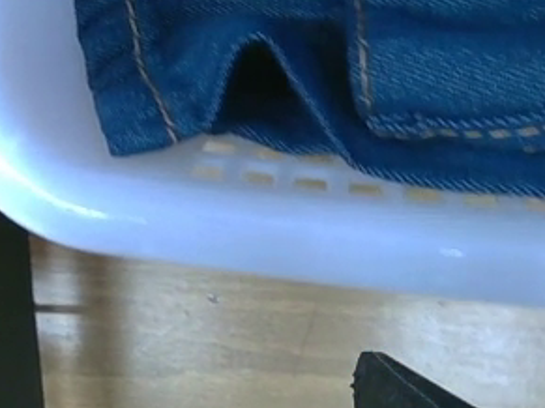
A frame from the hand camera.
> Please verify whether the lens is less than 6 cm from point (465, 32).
No
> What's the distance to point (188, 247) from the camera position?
Somewhere near 13 cm.
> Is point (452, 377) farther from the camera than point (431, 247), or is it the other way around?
Point (452, 377) is more distant.
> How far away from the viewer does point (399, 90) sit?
Roughly 14 cm.
